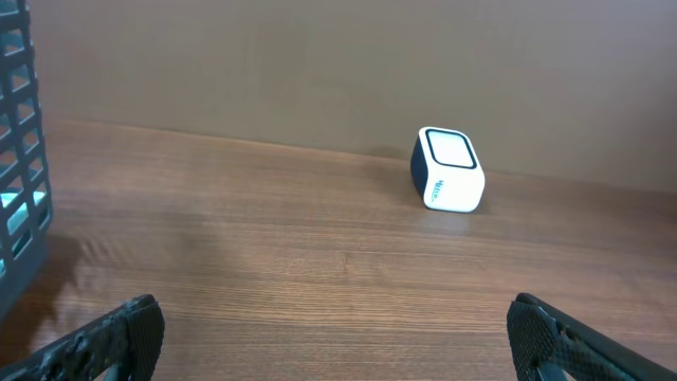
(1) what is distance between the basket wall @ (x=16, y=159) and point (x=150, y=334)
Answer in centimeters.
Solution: 23.9 centimeters
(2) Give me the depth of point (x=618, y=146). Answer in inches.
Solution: 26.8 inches
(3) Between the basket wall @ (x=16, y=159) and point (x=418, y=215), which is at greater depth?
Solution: Point (x=418, y=215)
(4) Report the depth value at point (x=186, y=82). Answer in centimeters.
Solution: 55.6 centimeters
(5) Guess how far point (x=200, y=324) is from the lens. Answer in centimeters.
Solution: 28.1 centimeters
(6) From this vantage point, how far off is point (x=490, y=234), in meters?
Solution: 0.478 meters
